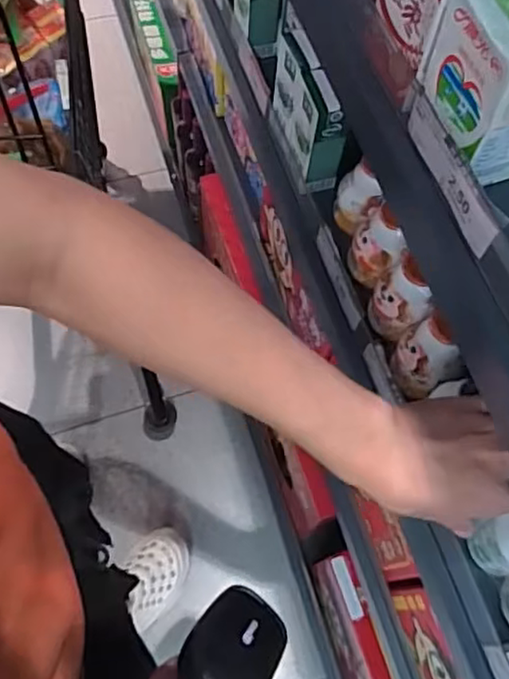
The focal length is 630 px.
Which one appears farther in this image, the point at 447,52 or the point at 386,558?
the point at 386,558

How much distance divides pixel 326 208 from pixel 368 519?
0.39 metres

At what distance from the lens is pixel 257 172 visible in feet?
3.24

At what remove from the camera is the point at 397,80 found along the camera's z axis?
374 mm

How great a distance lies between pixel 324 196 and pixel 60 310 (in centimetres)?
42.5

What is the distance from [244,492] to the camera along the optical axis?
1.33 meters

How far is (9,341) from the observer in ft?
4.73

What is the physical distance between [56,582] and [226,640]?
0.461ft

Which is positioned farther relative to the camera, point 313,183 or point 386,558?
point 386,558

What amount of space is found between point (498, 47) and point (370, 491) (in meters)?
0.27

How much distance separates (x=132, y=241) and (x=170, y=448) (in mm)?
1082

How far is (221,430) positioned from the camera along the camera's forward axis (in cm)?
137.1

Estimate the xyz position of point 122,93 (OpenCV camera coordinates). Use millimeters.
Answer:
(-398, -747, 1866)

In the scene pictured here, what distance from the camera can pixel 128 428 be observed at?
1379 mm

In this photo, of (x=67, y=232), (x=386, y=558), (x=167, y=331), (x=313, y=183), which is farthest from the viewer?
(x=386, y=558)

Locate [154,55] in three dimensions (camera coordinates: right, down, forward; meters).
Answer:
(-0.221, -0.629, 1.347)

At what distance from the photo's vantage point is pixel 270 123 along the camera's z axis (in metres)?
0.69

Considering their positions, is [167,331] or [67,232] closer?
[67,232]

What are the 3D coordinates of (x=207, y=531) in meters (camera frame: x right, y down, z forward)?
(-0.088, 0.372, 1.314)

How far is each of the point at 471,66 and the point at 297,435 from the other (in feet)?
0.75

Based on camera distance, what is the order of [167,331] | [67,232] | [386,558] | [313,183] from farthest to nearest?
[386,558] → [313,183] → [167,331] → [67,232]

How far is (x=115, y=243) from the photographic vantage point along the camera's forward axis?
12.47 inches

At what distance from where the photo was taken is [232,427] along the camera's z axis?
1.37m
